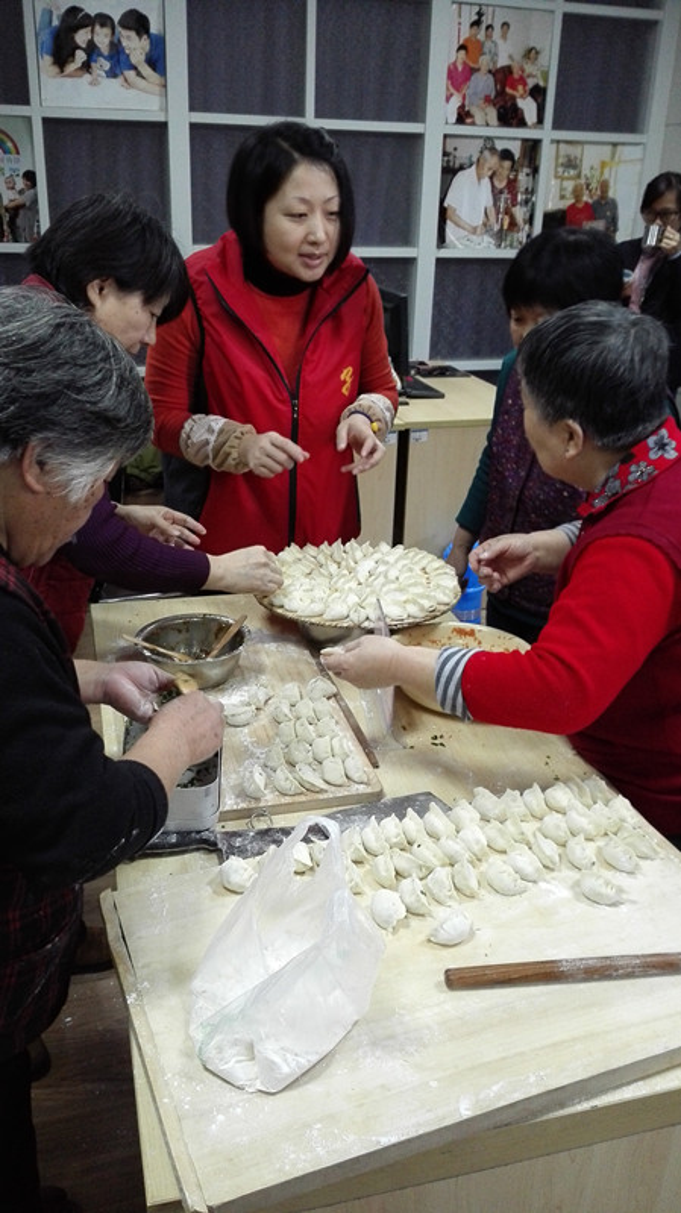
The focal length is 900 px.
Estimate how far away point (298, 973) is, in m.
0.641
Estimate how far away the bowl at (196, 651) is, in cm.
135.1
